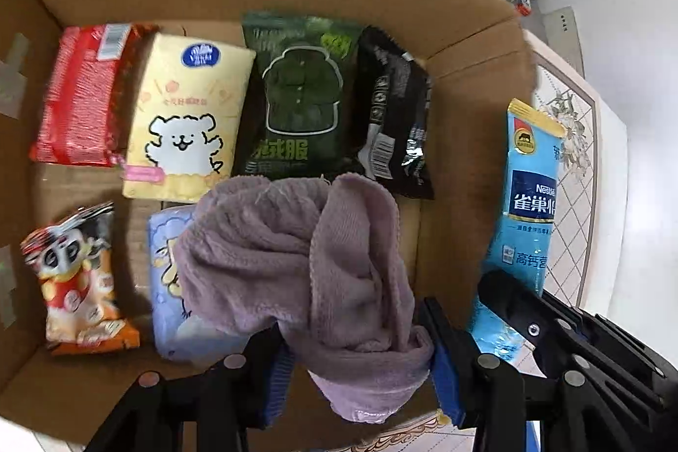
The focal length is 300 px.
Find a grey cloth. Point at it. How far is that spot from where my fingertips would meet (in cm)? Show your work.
Where the fingertips would meet: at (359, 302), depth ≈ 13.1 cm
Grey cloth: at (306, 255), depth ≈ 9.7 cm
Forward = object depth - fingertip depth = 9.7 - 13.1 = -3.4 cm
Right of the fingertips ≈ -1.7 cm
Down from the fingertips ≈ -2.5 cm
Straight-line distance = √(forward² + right² + down²) = √((-3.4)² + (-1.7)² + (-2.5)²) = 4.5 cm
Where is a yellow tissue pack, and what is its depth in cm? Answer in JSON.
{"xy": [194, 82], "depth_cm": 12.7}
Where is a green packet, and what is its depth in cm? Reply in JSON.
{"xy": [298, 115], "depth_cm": 14.8}
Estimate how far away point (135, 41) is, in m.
0.122
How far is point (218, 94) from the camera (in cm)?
13.6
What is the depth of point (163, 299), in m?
0.143
